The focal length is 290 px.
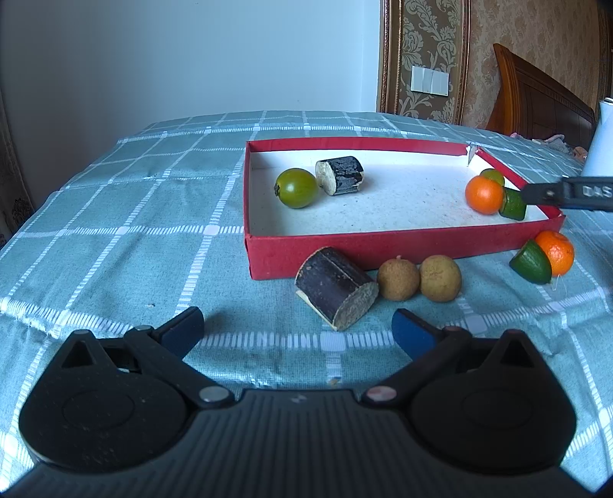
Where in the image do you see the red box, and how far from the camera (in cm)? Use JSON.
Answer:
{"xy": [345, 249], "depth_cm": 16.2}

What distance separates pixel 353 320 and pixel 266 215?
12.0cm

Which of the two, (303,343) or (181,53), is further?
(181,53)

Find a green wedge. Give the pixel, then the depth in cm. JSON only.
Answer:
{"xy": [530, 262], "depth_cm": 16.3}

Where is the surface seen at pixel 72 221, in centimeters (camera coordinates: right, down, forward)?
(-24.5, -2.2, 23.7)

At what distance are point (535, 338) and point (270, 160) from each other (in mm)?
296

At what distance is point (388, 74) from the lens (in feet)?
2.373

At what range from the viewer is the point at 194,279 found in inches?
7.00

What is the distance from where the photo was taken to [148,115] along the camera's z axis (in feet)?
2.254

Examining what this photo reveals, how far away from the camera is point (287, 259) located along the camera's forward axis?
0.165 meters

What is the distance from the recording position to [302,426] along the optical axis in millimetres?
49

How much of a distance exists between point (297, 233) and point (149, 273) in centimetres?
11.2

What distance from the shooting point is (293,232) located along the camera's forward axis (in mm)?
213

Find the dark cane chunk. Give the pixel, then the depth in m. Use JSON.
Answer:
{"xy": [335, 293], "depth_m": 0.133}

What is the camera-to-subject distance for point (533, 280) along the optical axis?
0.538 feet

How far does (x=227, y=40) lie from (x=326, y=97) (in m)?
0.352

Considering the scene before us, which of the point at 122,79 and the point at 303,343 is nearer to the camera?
the point at 303,343

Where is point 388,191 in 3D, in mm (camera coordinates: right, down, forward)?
(89, -50, 271)

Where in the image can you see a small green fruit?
(493,176)

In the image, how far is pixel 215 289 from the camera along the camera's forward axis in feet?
0.564

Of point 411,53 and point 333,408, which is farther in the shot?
point 411,53

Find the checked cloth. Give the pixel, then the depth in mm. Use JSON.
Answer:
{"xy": [114, 238], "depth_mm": 213}
